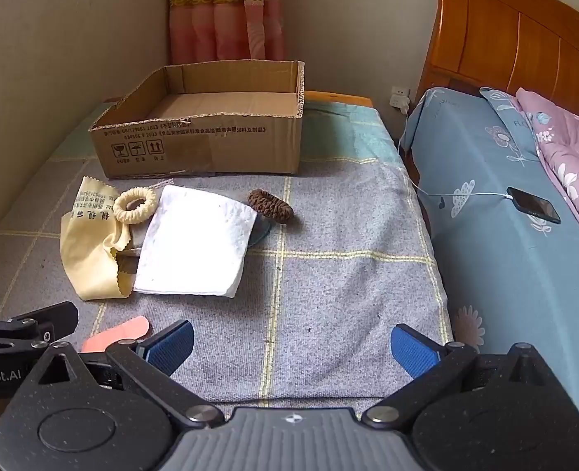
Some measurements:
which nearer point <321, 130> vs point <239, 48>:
point <321, 130>
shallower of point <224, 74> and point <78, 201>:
point <78, 201>
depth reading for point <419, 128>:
1.063 metres
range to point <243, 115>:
0.293 metres
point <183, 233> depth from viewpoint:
0.258 metres
